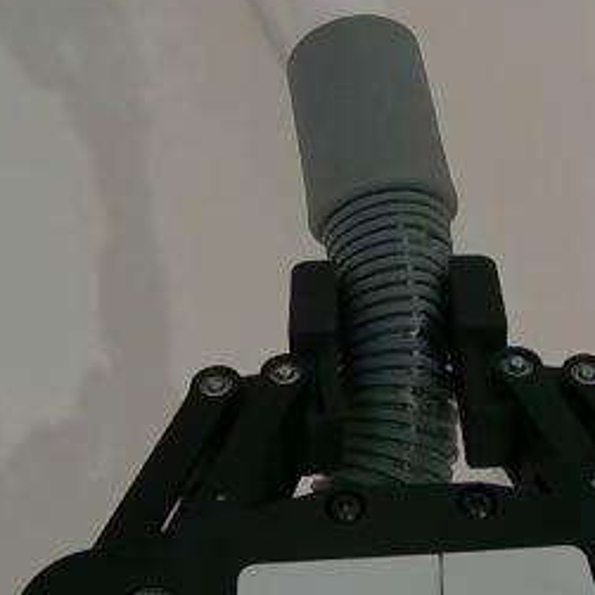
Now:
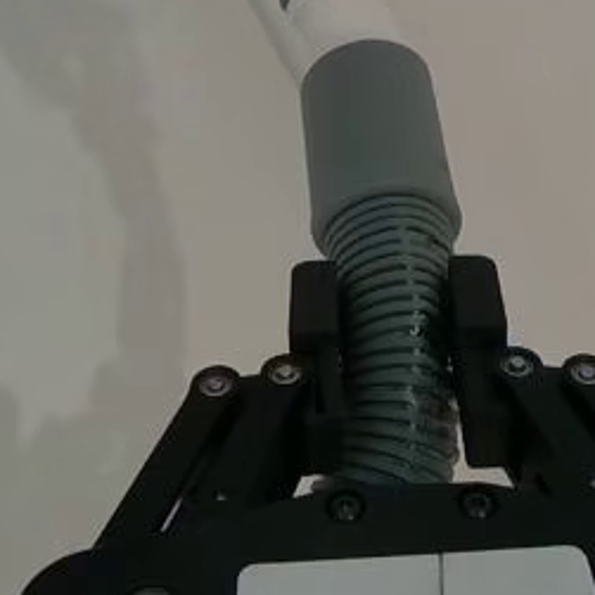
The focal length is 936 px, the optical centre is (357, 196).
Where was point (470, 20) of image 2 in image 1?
[463, 21]
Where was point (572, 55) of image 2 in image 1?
[563, 58]
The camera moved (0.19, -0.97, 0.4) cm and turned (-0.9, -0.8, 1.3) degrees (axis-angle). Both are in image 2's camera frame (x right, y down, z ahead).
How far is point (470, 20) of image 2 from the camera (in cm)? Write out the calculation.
Match in image 1: (463, 21)
Lens distortion: small
With the camera's turn undone = (463, 21) rotated by (0.9, 0.8, -1.3) degrees = (472, 3)
Parallax in y = 3 - 20 = -17 px
Pixels from centre = 3 - 196 = -193 px
Depth = (focal length × move down - pixels from centre × move ahead) / parallax = (936 × (-0.97) - (-193) × 0.4) / (-17) = (-907.92 - (-77.2)) / (-17) = -830.72 / (-17) = 48.9 cm
